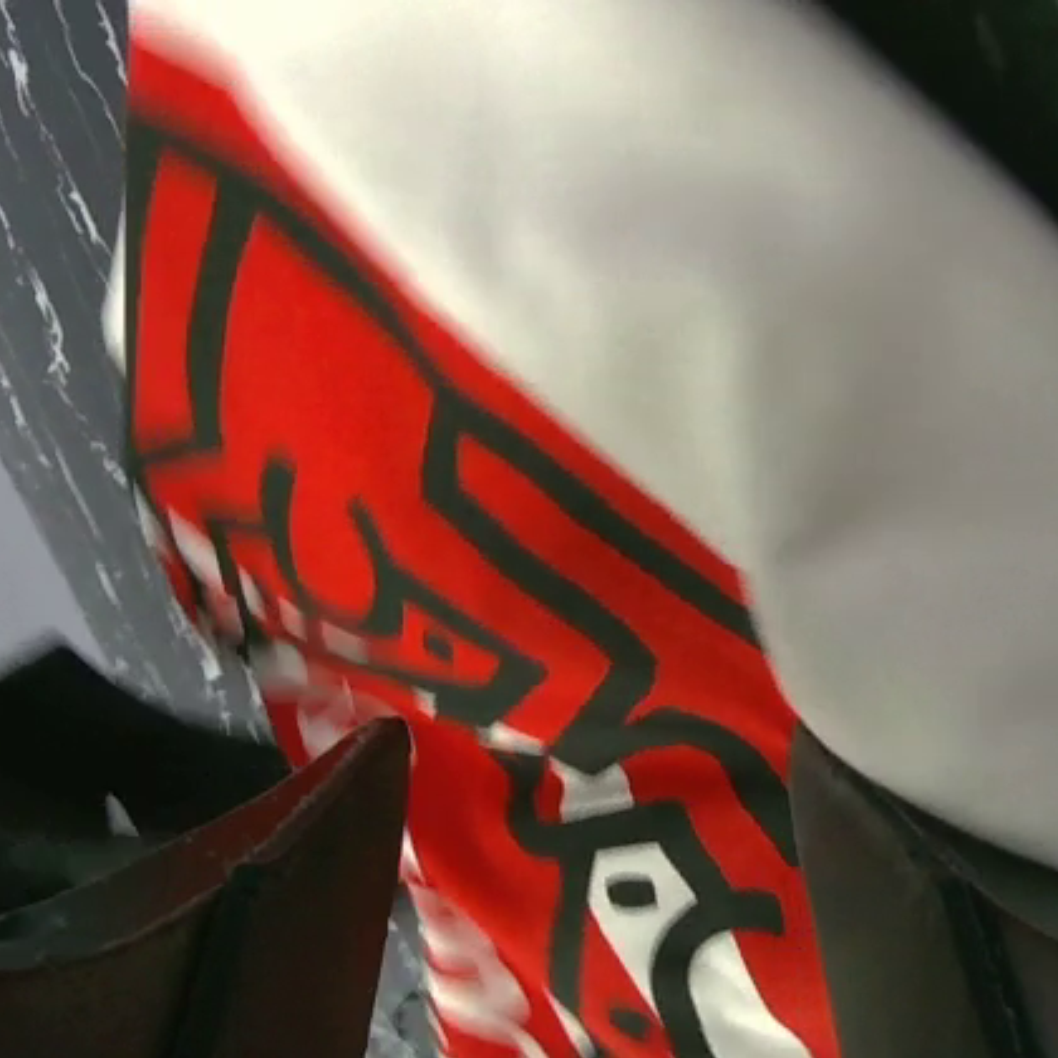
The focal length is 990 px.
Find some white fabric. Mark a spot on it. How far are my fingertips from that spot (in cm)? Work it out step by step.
Where the fingertips would meet: pixel (597, 744), depth ≈ 14.9 cm
White fabric: pixel (1049, 603), depth ≈ 9.7 cm
Ahead = object depth − fingertip depth = 9.7 − 14.9 = -5.2 cm
Right of the fingertips ≈ 4.5 cm
Down from the fingertips ≈ -2.1 cm
Distance = √(ahead² + right² + down²) = √((-5.2)² + 4.5² + (-2.1)²) = 7.2 cm
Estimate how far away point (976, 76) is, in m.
0.10
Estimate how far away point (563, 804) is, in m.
0.18
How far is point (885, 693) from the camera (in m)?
0.11
